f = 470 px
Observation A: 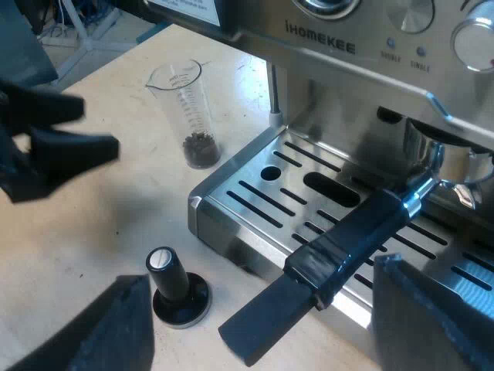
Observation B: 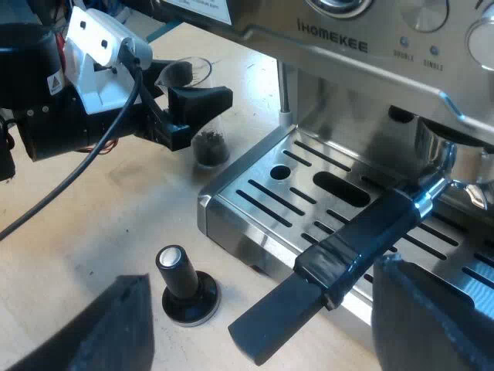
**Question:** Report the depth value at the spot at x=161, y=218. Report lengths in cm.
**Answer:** 49.3 cm.

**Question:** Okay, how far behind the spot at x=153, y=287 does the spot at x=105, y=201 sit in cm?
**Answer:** 8.7 cm.

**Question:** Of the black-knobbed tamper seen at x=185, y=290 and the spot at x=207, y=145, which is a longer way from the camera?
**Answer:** The spot at x=207, y=145.

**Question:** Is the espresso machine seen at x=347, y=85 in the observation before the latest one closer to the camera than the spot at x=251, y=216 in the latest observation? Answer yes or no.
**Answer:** Yes.

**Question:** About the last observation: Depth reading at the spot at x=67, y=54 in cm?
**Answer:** 38.8 cm.

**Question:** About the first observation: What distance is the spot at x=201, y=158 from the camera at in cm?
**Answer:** 52.1 cm.

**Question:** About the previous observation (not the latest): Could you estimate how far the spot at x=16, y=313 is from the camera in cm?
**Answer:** 44.1 cm.

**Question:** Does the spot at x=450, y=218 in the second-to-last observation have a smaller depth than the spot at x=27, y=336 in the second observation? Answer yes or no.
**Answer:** Yes.

